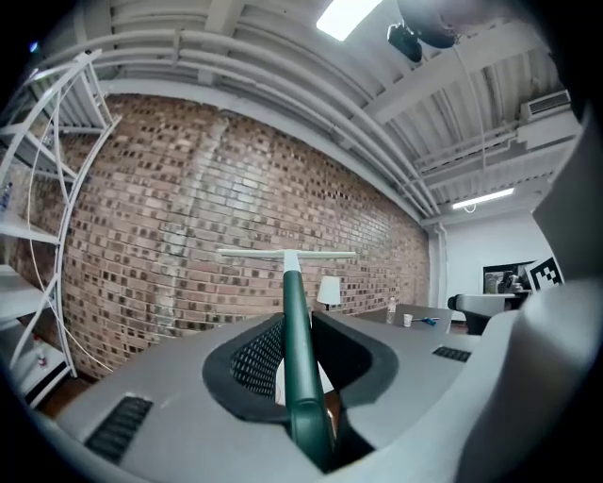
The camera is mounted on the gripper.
Is pixel (345, 224) more in the foreground than pixel (220, 273)?
Answer:
no
For this image, determine the depth of pixel (354, 276). In cm, please. A rough figure will do.
Answer:
approximately 135 centimeters
So how far away from us is pixel (208, 139) in this picture (cm)? A rough figure will do.
Answer:
approximately 81 centimeters
Can you tell how far pixel (263, 171) is from the camera (cm)? A rough figure will do.
Answer:
approximately 101 centimeters
Please tell me the depth of pixel (220, 170) as seen from the camera. In cm, please. A rough figure will do.
Answer:
approximately 84 centimeters
How far back from the lens is pixel (395, 192) (cm)? A rough figure will do.
Answer:
approximately 223 centimeters
Estimate how far pixel (395, 192) lies from pixel (354, 276) in the physical scene. In cm, please. A rough figure will do.
Answer:
approximately 191 centimeters
